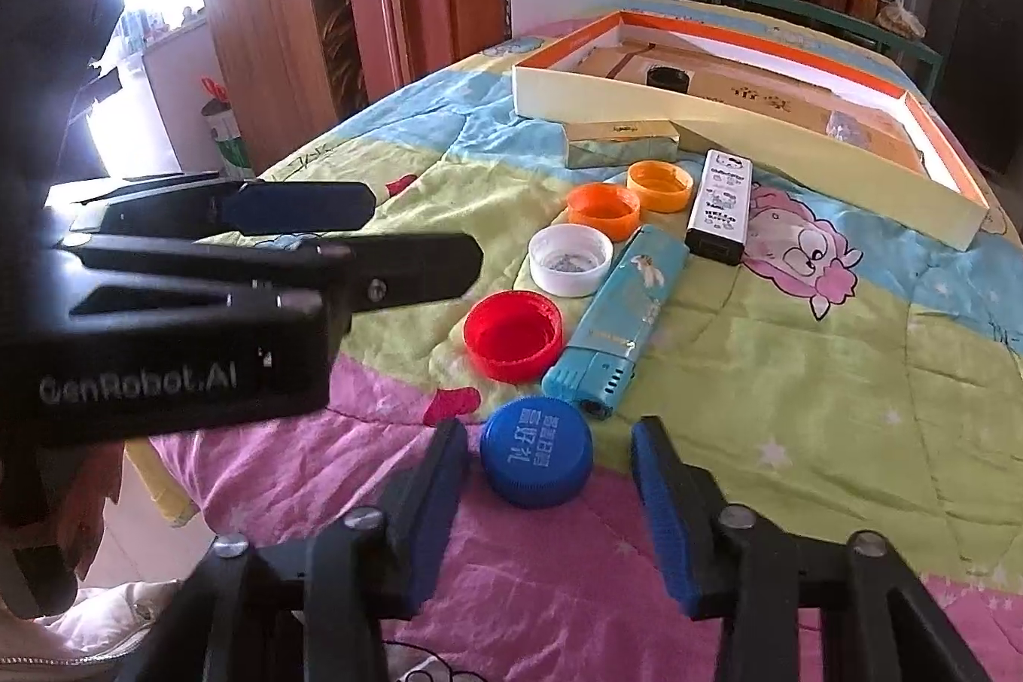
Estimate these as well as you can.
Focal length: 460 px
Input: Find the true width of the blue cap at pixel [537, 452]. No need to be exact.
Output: 3 centimetres.
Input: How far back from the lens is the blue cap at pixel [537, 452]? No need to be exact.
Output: 11 centimetres.
